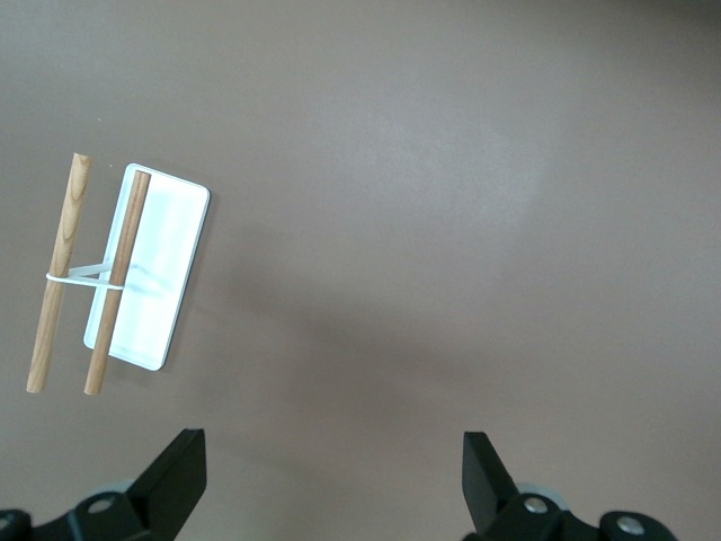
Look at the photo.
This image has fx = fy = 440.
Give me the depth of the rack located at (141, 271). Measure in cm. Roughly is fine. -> 54
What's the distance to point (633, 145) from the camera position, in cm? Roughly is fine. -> 47
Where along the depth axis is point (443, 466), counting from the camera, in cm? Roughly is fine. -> 54
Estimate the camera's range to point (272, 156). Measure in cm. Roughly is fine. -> 51
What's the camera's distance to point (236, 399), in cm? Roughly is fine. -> 55
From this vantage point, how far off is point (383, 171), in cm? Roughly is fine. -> 50
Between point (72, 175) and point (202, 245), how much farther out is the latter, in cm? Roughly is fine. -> 13
